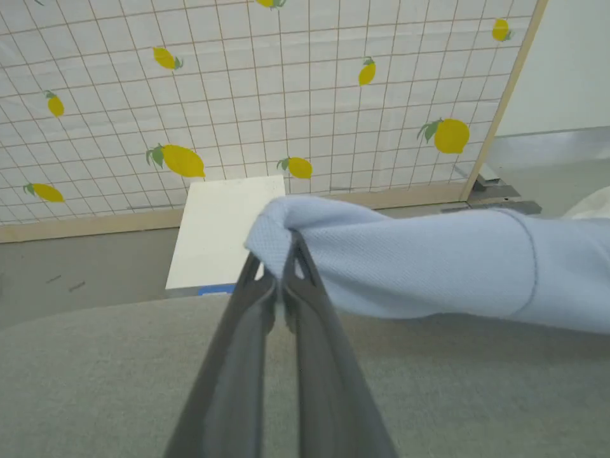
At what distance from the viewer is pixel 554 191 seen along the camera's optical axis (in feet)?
2.991

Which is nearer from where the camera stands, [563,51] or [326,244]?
[326,244]

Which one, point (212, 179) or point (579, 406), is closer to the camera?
point (579, 406)

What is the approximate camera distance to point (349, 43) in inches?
21.32

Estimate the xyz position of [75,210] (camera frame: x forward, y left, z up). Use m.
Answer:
(0.713, 0.579, 0.046)

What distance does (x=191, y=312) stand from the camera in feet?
0.834

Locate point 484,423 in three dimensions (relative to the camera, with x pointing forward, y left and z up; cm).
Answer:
(19.0, -10.3, -11.2)

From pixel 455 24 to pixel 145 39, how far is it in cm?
53.5

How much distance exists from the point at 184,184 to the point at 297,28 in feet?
1.346

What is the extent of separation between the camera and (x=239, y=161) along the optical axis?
0.681 m

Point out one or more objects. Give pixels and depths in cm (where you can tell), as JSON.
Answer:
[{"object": "blue shirt", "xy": [434, 268]}, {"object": "grey table", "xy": [53, 381], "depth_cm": 20.6}]

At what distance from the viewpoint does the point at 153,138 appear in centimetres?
60.8

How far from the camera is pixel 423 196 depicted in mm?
840

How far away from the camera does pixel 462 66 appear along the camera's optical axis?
604 millimetres

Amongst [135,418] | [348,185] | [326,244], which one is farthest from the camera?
[348,185]

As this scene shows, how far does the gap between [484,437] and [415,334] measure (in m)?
0.068

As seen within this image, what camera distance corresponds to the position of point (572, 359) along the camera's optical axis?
219mm

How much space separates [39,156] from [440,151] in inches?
35.24
